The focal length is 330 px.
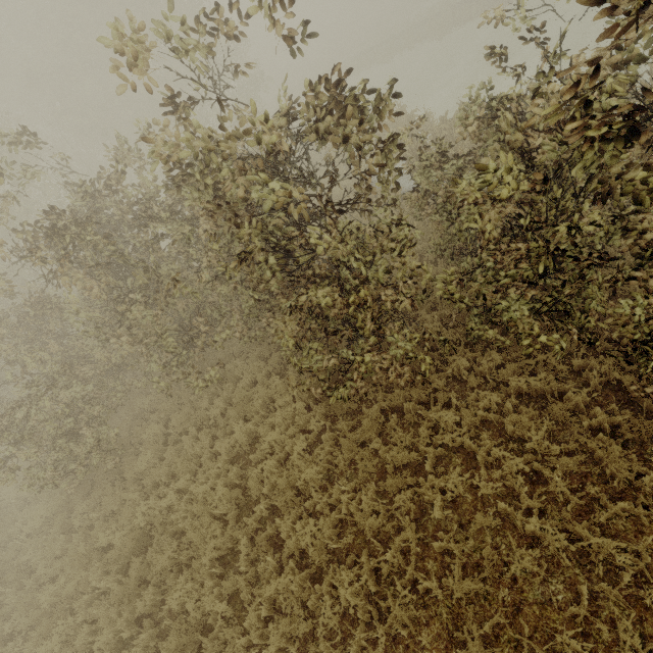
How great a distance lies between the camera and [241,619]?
6172 mm

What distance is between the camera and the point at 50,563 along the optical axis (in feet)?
30.2

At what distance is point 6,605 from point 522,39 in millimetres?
16327

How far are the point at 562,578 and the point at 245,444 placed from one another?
22.6 feet

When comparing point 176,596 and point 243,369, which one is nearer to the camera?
point 176,596

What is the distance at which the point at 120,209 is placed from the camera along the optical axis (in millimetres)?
7672

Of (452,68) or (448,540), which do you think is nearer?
(448,540)

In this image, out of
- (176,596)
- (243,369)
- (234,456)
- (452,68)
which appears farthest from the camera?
(452,68)

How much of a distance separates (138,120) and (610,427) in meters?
10.9

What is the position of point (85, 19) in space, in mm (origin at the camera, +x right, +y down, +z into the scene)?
(-14469, -18385, 19578)

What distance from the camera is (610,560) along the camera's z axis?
450cm

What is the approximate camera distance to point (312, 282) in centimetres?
565

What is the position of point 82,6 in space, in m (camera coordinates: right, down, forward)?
(-14.34, -18.77, 19.16)

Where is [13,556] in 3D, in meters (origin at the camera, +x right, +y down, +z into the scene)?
(-9.28, 6.83, 9.69)

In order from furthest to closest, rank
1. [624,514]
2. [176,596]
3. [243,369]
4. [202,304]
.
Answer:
[243,369], [202,304], [176,596], [624,514]

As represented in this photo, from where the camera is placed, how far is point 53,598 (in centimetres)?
773

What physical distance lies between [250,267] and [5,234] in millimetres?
18770

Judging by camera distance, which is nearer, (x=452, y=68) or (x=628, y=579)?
(x=628, y=579)

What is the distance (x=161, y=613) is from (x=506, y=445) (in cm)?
784

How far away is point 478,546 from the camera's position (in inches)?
210

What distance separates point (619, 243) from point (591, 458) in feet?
11.8

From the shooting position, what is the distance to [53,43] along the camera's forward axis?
64.9 feet

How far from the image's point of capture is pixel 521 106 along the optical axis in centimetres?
551
